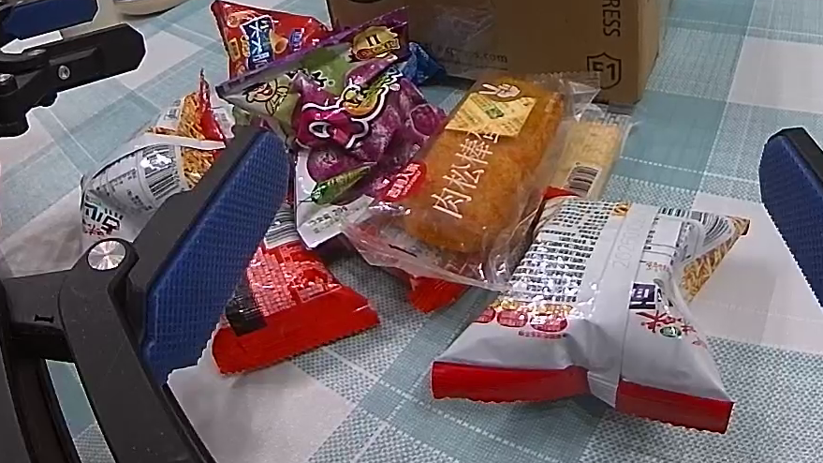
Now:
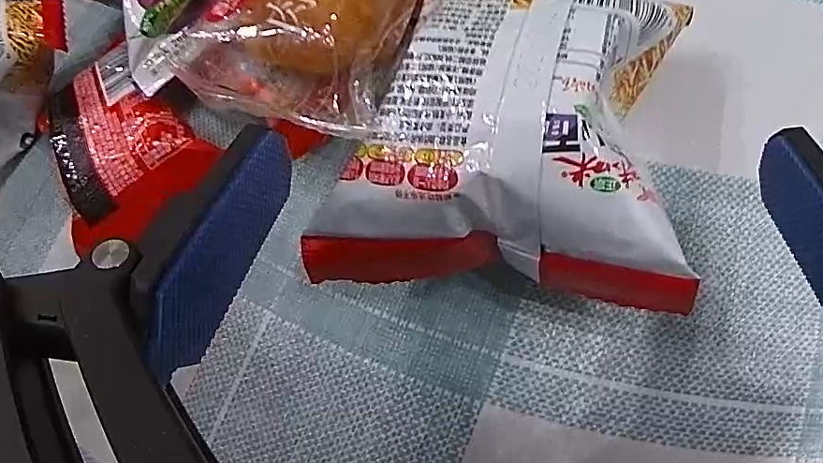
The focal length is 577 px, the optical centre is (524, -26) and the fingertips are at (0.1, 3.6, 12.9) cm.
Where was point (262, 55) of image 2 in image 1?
[417, 231]
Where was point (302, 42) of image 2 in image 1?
[460, 225]
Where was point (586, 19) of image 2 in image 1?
[666, 224]
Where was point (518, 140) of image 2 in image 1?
[612, 300]
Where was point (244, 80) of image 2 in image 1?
[401, 246]
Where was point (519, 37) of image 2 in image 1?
[617, 234]
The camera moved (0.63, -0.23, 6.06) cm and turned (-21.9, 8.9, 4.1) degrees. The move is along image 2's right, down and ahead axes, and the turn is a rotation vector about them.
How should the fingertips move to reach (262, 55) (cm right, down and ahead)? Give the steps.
Same point in image 1: (417, 231)
Lens distortion: too large to triangulate
Depth ≈ 14.8 cm
Right of the camera ≈ -7.3 cm
Down from the camera ≈ 2.3 cm
From the fingertips = (right, down, depth) − fingertips = (-7.3, 2.3, 14.8) − (0.1, 3.6, 12.9) = (-7.4, -1.3, 1.9) cm
Would the fingertips close on that exact spot? no
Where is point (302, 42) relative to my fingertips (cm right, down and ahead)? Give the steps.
Same point in image 1: (460, 225)
Lens distortion: too large to triangulate
Depth ≈ 14.0 cm
Right of the camera ≈ -5.7 cm
Down from the camera ≈ 1.8 cm
From the fingertips = (right, down, depth) − fingertips = (-5.7, 1.8, 14.0) − (0.1, 3.6, 12.9) = (-5.8, -1.8, 1.1) cm
Would the fingertips close on that exact spot? no
